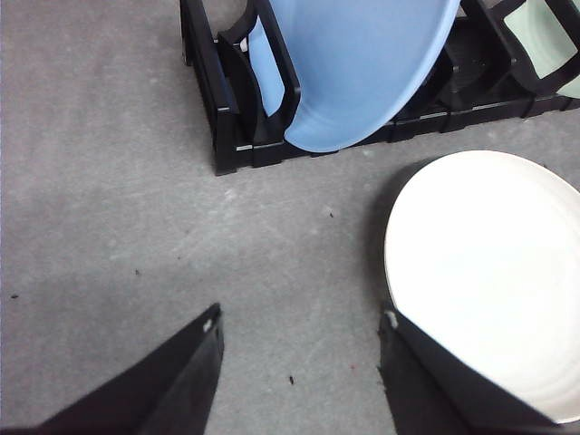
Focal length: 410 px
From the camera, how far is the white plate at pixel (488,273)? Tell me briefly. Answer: That's 32.7 cm.
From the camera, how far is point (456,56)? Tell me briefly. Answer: That's 40.5 cm.
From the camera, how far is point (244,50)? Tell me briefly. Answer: That's 34.0 cm.
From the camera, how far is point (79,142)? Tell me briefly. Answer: That's 30.9 cm.
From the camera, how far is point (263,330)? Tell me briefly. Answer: That's 28.2 cm.
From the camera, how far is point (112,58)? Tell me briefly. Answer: That's 34.4 cm.
